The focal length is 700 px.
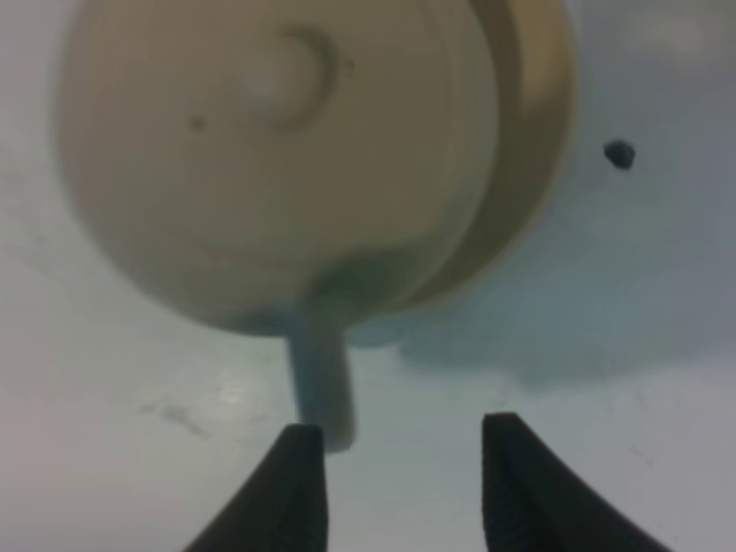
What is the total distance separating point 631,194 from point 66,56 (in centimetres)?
15.1

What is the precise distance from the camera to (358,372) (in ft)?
0.635

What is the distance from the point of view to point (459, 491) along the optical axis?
7.79 inches

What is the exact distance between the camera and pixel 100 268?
0.189 meters

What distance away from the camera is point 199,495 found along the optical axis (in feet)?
0.646

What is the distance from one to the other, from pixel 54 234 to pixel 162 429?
0.060 metres

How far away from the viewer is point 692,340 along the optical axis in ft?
0.630

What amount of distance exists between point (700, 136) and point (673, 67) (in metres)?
0.019

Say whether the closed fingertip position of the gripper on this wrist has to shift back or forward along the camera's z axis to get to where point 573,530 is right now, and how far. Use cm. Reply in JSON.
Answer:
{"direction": "back", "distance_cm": 3.5}

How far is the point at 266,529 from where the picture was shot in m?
0.091

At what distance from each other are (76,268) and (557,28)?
0.138 meters

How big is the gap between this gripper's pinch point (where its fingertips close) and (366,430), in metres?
0.077

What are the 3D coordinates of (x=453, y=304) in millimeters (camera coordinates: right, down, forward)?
(23, 7, 190)

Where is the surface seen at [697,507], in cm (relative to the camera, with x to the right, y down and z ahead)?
(9.2, 6.5, 19.8)

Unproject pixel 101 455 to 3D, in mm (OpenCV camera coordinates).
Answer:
(-74, 50, 196)

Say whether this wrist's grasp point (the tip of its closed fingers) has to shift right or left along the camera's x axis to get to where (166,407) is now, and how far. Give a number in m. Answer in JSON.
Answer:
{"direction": "left", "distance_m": 0.059}

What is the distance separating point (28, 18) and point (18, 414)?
105mm

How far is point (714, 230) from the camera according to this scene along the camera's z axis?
18.8cm

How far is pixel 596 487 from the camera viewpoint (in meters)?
0.091

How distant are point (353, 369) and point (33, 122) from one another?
0.349 ft

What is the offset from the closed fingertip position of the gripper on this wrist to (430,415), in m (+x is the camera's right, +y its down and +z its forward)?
(0.014, 0.009, 0.075)

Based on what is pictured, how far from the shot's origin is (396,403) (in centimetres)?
19.5
